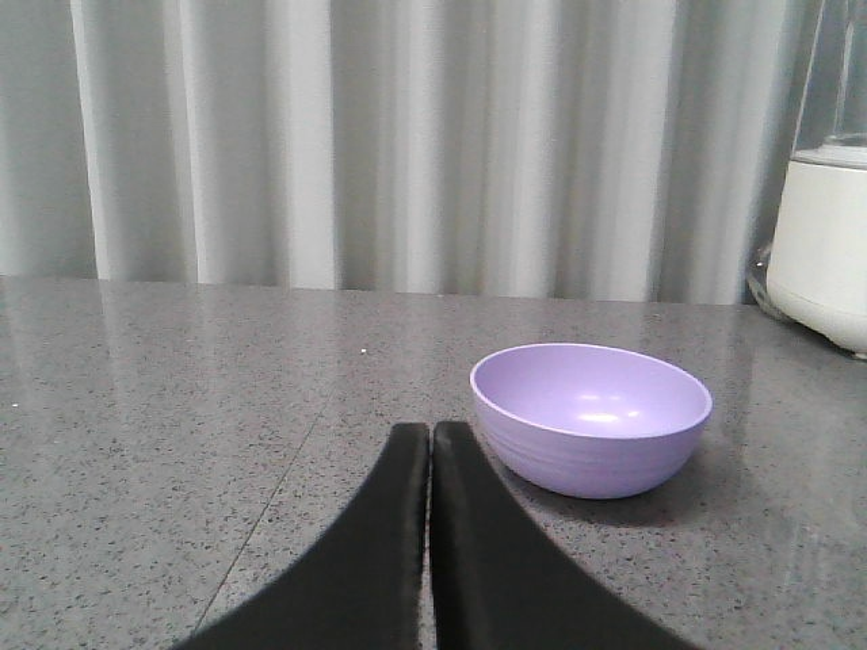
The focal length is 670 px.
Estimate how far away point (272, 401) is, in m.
0.501
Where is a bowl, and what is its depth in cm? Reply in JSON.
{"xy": [588, 420], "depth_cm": 43.5}
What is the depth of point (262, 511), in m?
0.366
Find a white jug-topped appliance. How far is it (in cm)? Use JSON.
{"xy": [817, 270], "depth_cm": 61.5}
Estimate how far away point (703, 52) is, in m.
0.726
